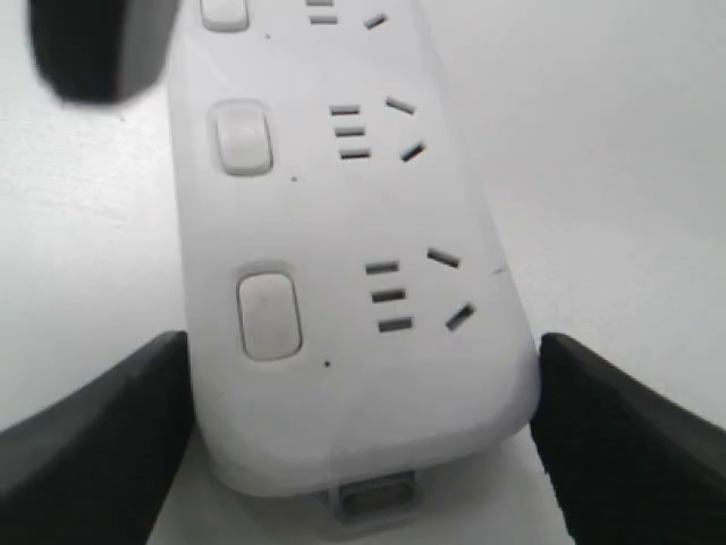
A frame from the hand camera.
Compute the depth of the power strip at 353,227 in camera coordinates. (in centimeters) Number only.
12.1
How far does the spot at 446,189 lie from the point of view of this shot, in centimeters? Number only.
13.1
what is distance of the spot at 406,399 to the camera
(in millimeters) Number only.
107
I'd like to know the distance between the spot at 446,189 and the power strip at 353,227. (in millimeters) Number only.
26
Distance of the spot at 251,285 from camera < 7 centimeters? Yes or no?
No
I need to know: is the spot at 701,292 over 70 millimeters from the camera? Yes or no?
Yes
